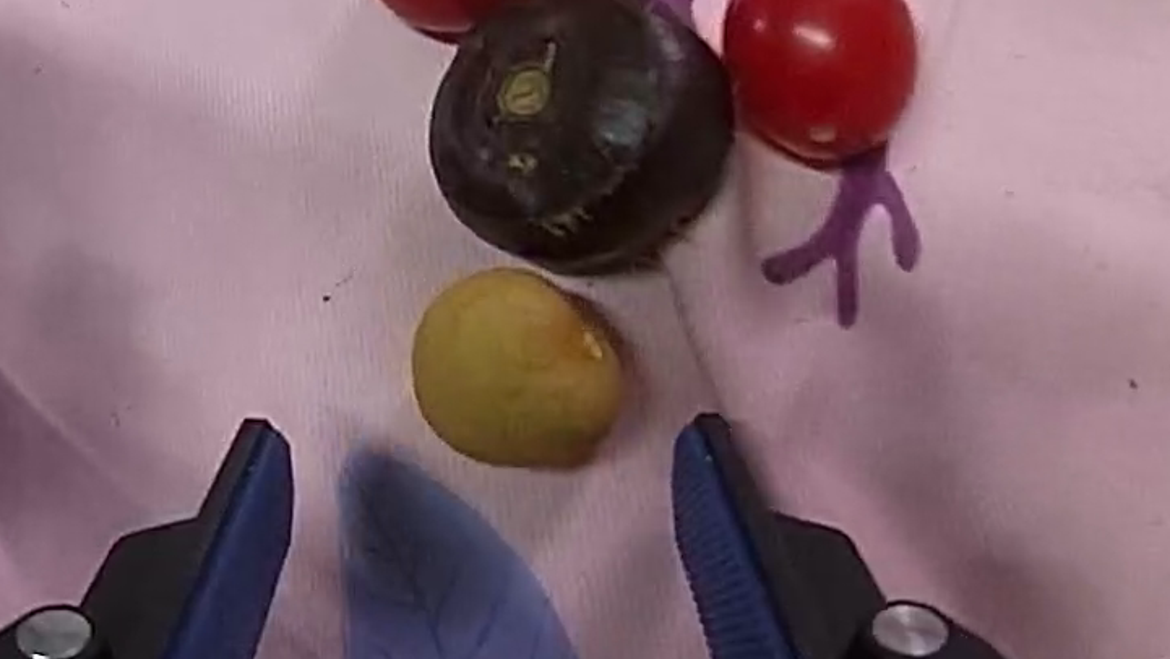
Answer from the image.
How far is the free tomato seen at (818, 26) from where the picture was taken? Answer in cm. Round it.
That's 13 cm.

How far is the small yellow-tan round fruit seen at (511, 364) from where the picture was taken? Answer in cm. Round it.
That's 12 cm.

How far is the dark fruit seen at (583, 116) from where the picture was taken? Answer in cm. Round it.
That's 13 cm.

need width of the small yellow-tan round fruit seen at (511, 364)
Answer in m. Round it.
It measures about 0.03 m.

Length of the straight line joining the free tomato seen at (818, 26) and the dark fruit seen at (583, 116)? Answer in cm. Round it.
roughly 3 cm

